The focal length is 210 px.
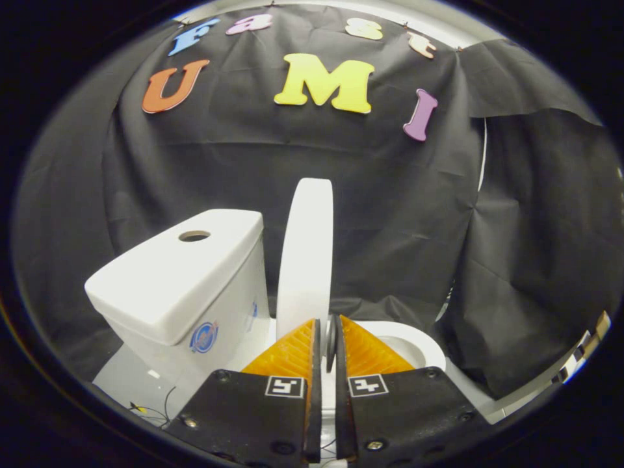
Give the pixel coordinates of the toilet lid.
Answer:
[306,260]

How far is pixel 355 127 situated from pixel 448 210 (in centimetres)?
62.9

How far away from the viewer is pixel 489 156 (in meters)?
0.658

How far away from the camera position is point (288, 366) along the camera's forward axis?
0.084 metres

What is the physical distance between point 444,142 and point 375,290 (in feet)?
3.204

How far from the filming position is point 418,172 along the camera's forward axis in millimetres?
850

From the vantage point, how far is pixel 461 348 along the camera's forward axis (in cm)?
69.2

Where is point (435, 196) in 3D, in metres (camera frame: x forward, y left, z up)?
(0.862, -0.588, 0.209)

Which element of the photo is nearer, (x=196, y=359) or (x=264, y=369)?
(x=264, y=369)

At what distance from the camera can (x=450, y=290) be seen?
38.62 inches

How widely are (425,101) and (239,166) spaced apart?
0.915 m

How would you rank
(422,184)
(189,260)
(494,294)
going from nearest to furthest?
(189,260) < (494,294) < (422,184)

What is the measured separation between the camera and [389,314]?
3.574 ft

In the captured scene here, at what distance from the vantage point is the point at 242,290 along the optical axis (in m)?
0.303

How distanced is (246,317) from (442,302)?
1.175 meters

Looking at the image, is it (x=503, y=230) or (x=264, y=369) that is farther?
(x=503, y=230)

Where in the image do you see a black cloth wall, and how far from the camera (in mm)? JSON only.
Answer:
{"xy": [360, 214], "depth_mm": 935}

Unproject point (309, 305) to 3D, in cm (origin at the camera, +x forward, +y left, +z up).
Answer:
(14.4, 0.2, -6.0)

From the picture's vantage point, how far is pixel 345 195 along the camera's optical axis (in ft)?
2.917
